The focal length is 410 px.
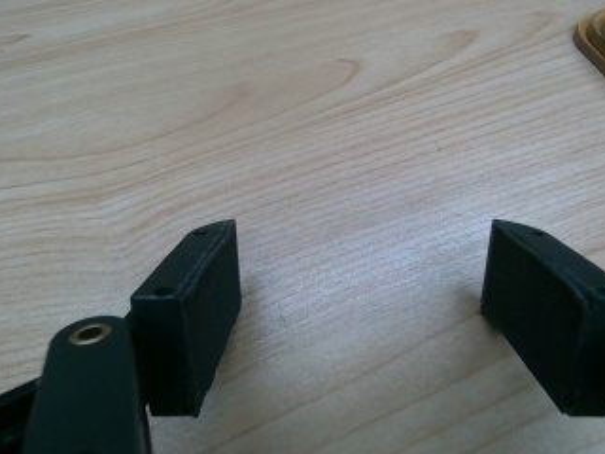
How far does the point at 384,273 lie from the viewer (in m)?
0.109

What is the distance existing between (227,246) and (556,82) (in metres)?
0.133

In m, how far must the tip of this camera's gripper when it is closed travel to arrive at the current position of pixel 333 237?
0.008

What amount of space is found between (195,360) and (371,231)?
0.207ft

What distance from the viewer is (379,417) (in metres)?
0.091

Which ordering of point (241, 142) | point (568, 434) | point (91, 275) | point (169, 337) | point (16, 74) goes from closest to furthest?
1. point (169, 337)
2. point (568, 434)
3. point (91, 275)
4. point (241, 142)
5. point (16, 74)

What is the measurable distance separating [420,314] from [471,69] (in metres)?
0.097

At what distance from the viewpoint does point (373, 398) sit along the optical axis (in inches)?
3.68

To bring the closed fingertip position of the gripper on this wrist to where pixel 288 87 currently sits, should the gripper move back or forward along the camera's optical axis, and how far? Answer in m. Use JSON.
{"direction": "forward", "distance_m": 0.032}

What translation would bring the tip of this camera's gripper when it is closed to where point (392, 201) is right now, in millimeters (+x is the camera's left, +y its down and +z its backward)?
(-12, -15, -7)

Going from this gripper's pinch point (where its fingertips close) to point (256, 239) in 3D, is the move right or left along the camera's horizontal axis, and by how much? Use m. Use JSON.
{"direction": "left", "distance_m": 0.028}

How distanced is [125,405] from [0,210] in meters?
0.102

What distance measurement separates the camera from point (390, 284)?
0.351ft

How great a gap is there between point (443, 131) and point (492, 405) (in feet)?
0.272

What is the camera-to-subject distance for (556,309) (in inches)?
2.60

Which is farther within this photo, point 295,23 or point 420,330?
point 295,23

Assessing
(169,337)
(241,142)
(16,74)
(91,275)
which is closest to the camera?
(169,337)

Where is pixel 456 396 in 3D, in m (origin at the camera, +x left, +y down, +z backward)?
(-0.035, 0.039, -0.093)

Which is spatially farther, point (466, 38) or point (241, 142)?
point (466, 38)

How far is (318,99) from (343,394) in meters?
0.096

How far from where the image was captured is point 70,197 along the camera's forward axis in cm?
12.5

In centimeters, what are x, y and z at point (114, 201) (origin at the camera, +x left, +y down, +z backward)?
(5.6, -0.8, -12.4)

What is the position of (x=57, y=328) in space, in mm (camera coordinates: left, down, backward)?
(61, 25, -105)

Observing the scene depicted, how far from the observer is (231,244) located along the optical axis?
0.086m

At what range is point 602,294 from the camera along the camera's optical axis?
0.061m

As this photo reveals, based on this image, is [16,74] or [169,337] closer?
[169,337]

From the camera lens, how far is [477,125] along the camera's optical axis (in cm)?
13.3
